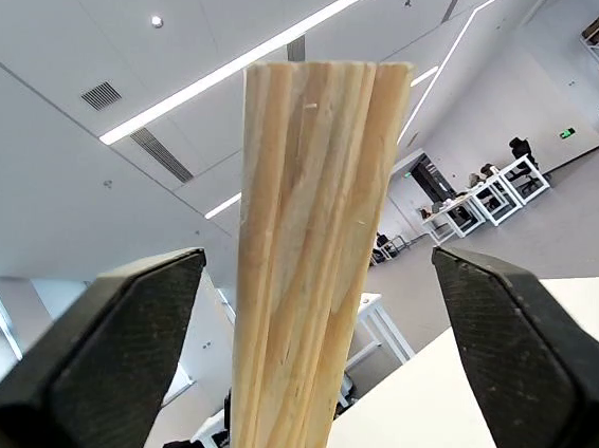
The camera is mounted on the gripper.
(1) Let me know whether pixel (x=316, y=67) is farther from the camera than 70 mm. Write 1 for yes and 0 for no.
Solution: 1
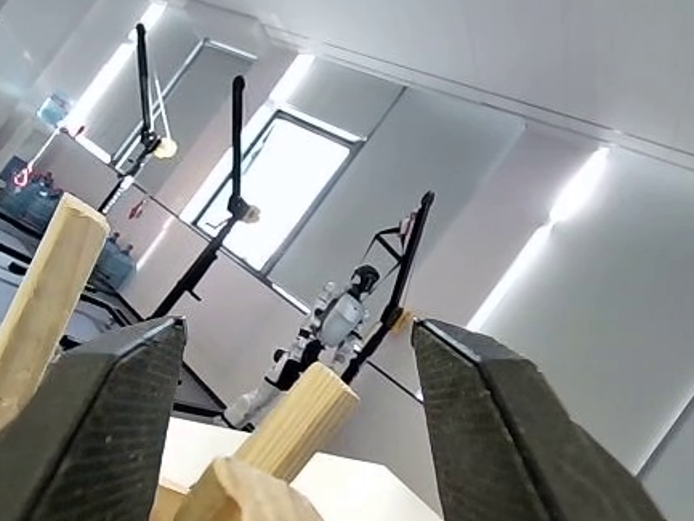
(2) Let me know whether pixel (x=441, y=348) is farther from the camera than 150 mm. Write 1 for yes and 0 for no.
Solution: 0
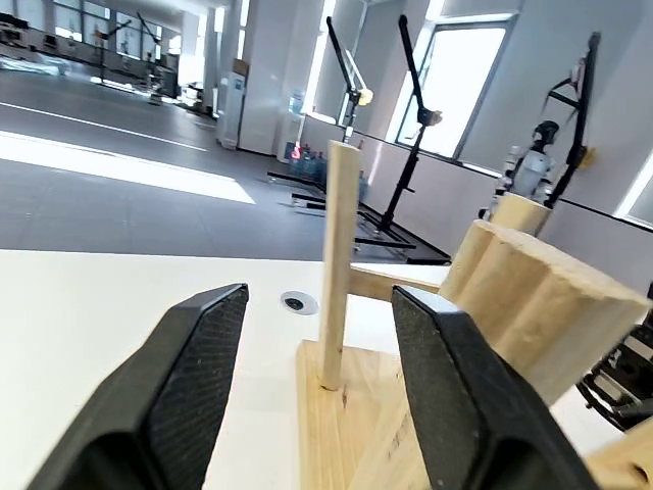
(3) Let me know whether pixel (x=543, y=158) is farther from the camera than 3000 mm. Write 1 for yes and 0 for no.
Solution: 0
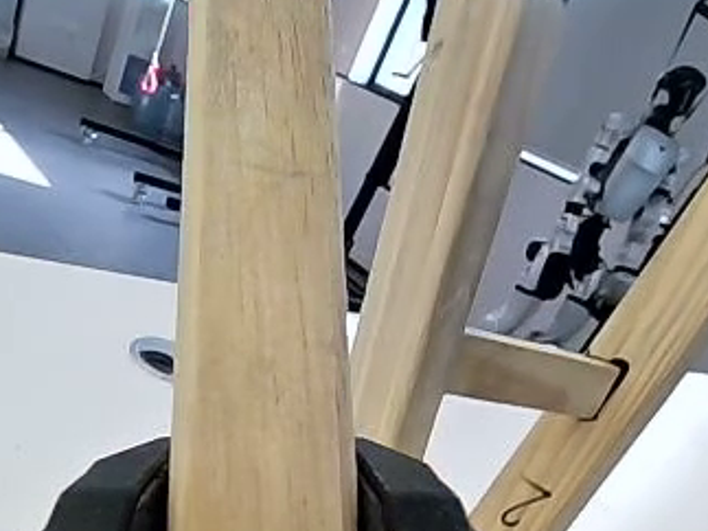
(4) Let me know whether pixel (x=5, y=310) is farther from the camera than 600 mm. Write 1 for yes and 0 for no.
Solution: 0
